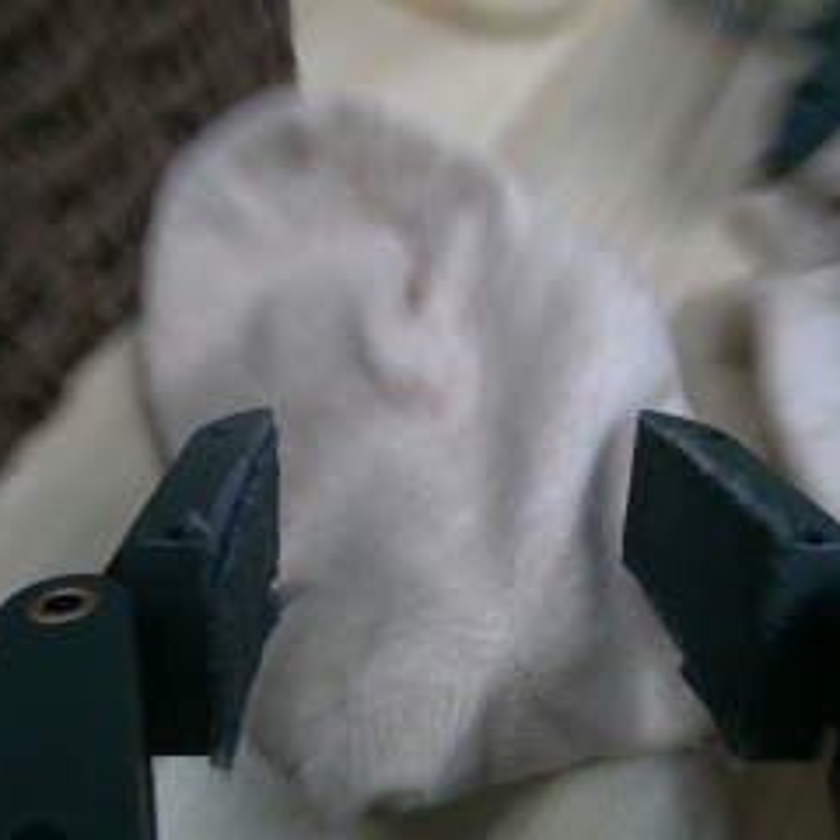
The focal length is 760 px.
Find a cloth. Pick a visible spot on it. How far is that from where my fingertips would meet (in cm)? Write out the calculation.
Where the fingertips would meet: pixel (453, 470), depth ≈ 11.4 cm
Cloth: pixel (379, 302), depth ≈ 12.8 cm
Forward = object depth - fingertip depth = 12.8 - 11.4 = 1.4 cm
Right of the fingertips ≈ -1.1 cm
Down from the fingertips ≈ -2.7 cm
Straight-line distance = sqrt(forward^2 + right^2 + down^2) = sqrt(1.4^2 + (-1.1)^2 + (-2.7)^2) = 3.2 cm
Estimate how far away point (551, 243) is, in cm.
11.6
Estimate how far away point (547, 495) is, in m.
0.10
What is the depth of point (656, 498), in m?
0.09
